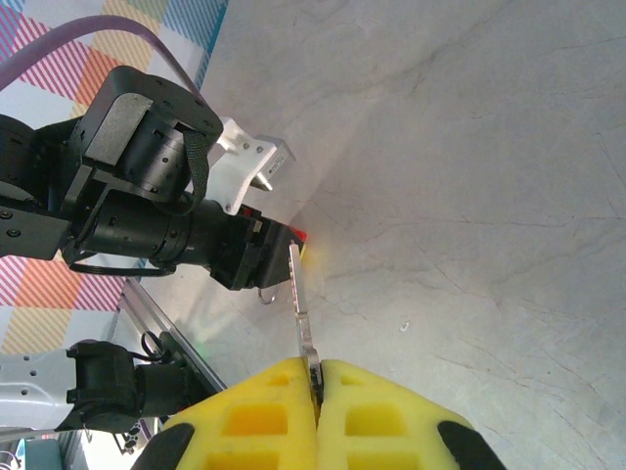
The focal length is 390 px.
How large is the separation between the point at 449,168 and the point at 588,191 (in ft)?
0.305

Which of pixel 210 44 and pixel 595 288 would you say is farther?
pixel 210 44

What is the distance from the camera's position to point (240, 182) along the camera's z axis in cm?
31.1

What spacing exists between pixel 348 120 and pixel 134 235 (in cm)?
23.1

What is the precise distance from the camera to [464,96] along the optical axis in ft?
0.977

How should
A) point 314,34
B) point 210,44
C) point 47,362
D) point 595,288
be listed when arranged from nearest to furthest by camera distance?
point 595,288 → point 47,362 → point 314,34 → point 210,44

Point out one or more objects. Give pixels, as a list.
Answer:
- silver key (300,294)

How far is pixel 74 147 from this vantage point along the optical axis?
229 millimetres

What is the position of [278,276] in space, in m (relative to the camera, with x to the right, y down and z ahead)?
(-0.027, 0.036, 0.343)

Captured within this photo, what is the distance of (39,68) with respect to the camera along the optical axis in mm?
560

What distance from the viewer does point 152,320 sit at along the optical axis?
61.5 cm

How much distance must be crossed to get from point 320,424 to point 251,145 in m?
0.289

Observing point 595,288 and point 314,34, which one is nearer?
point 595,288

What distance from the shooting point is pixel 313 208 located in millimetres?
395

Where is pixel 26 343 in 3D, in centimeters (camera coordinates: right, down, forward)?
(-48.2, 18.3, 65.1)

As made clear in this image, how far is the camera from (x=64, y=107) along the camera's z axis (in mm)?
592

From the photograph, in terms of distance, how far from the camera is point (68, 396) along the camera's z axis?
374 mm

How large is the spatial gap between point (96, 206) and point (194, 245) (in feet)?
0.260
